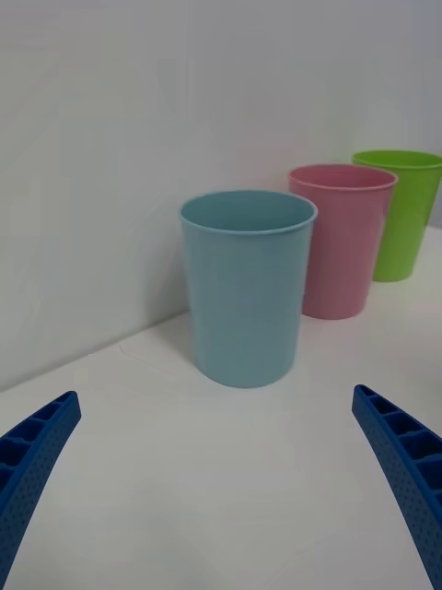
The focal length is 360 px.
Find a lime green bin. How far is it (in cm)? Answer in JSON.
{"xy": [401, 217], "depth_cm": 64.1}
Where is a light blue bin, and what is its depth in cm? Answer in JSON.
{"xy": [244, 294], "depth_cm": 40.5}
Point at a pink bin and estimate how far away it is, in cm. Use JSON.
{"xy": [337, 245], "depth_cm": 54.8}
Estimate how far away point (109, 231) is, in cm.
50.2
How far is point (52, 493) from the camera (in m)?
0.368
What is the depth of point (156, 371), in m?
0.516
